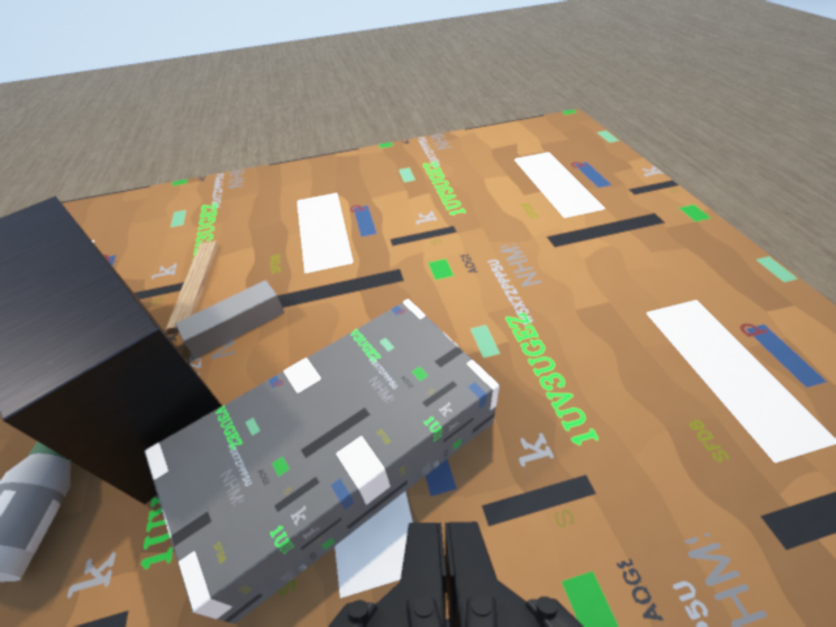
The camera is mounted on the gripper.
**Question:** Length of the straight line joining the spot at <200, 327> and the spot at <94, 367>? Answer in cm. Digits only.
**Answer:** 17.2

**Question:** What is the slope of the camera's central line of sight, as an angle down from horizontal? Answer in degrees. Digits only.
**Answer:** 48

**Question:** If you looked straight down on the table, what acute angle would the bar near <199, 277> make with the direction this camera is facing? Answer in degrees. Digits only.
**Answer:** 2

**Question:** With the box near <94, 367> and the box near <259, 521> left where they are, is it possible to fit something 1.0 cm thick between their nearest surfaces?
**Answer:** No

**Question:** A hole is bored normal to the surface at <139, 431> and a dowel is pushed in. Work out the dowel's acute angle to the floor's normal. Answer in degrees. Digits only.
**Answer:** 90

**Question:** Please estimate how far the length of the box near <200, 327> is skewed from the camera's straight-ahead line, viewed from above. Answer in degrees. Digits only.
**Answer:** 58

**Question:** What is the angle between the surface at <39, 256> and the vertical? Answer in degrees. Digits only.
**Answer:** 90

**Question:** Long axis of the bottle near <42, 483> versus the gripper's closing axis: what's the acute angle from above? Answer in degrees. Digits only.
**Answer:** 90

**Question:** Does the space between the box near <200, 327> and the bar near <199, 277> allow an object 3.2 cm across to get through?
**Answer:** No

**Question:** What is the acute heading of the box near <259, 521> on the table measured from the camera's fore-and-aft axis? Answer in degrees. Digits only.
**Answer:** 57

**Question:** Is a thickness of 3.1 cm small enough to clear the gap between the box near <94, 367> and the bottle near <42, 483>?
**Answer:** No

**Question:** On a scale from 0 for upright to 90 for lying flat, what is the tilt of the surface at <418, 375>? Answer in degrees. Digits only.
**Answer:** 90

